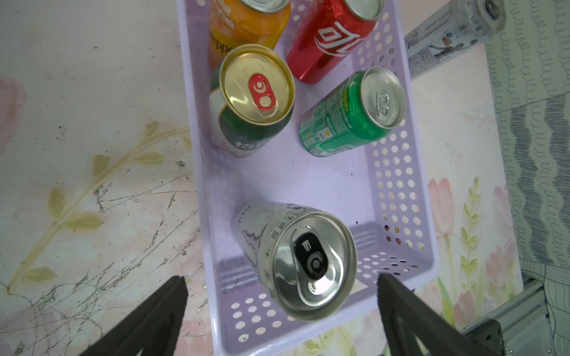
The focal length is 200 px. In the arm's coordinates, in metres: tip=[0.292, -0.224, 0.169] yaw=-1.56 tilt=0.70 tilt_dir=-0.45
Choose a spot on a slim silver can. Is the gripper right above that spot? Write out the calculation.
Slim silver can: pixel (308, 261)
Spot straight below the gripper: (276, 280)
Error right in the image ~ 0.019 m
Error up in the image ~ 0.007 m
Image right, in the arm's axes = (cos(yaw), sin(yaw)) = (cos(-1.56), sin(-1.56)) = (0.011, -1.000)
Image up, in the arm's axes = (-sin(yaw), cos(yaw)) = (1.000, 0.011)
Move = error right * image right + error up * image up = 0.019 * (0.011, -1.000) + 0.007 * (1.000, 0.011) = (0.007, -0.019) m
New position = tip + move = (0.292, -0.224) + (0.007, -0.019) = (0.299, -0.243) m
Distance to move = sqrt(0.007**2 + (-0.019)**2) = 0.02025 m
Lined up (within 0.02 m)? 0.02025 >= 0.02, so no
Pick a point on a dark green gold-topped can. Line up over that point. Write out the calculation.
Dark green gold-topped can: pixel (257, 83)
Spot straight below the gripper: (276, 280)
Error right in the image ~ -0.005 m
Error up in the image ~ 0.114 m
Image right, in the arm's axes = (cos(yaw), sin(yaw)) = (cos(-1.56), sin(-1.56)) = (0.011, -1.000)
Image up, in the arm's axes = (-sin(yaw), cos(yaw)) = (1.000, 0.011)
Move = error right * image right + error up * image up = -0.005 * (0.011, -1.000) + 0.114 * (1.000, 0.011) = (0.114, 0.006) m
New position = tip + move = (0.292, -0.224) + (0.114, 0.006) = (0.406, -0.218) m
Distance to move = sqrt(0.114**2 + 0.006**2) = 0.114 m
Lined up to begin with (within 0.02 m)? 0.114 >= 0.02, so no
